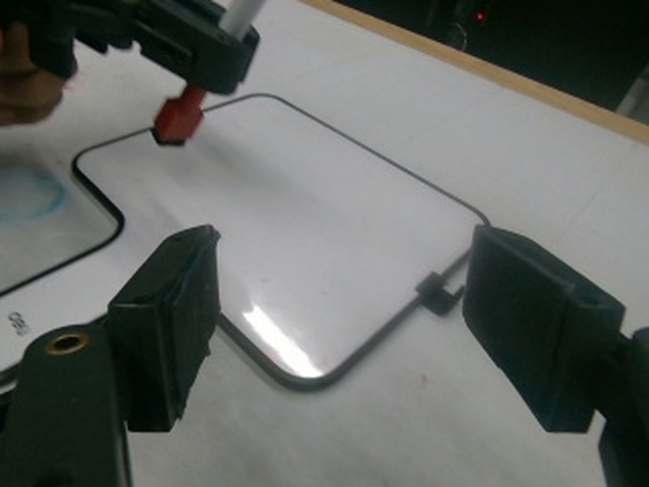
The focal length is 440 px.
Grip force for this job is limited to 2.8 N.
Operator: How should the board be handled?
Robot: Hold it gently by its edge or handle to avoid smudging or scratching the glossy surface.
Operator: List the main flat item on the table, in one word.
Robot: Whiteboard
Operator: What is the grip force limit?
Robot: The grip force limit is 2.8 N.
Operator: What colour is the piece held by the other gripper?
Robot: It is red.
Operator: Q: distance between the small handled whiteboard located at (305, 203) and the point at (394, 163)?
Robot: Approx. 7.7 centimetres
